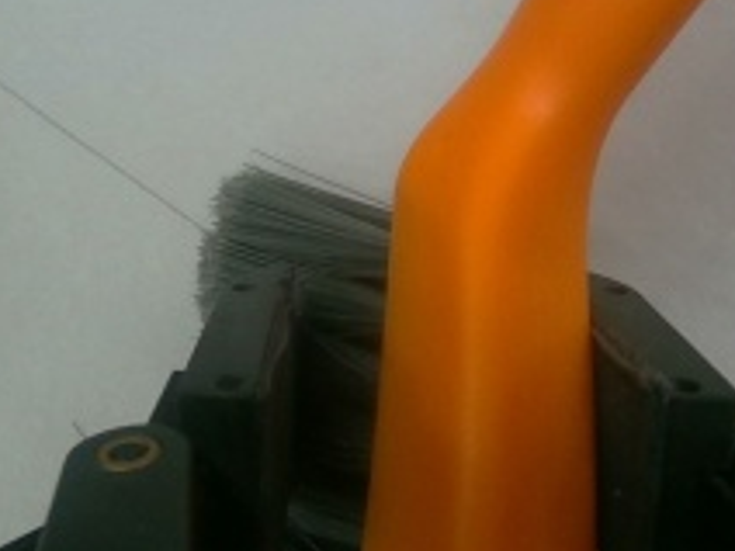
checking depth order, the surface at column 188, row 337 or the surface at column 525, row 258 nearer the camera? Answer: surface at column 525, row 258
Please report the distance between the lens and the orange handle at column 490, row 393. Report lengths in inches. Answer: 3.1
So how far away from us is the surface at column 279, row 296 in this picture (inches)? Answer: 3.7
